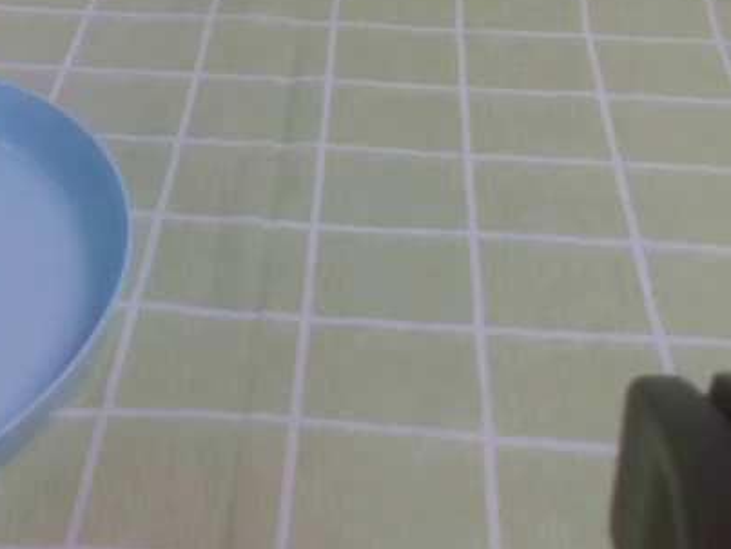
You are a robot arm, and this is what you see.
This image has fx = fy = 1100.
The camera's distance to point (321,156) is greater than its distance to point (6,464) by 10 centimeters.
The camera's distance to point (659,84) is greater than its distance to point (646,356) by 10 centimeters.
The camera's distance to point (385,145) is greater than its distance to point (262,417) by 9 centimeters.
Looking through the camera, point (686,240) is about 35 centimeters away.
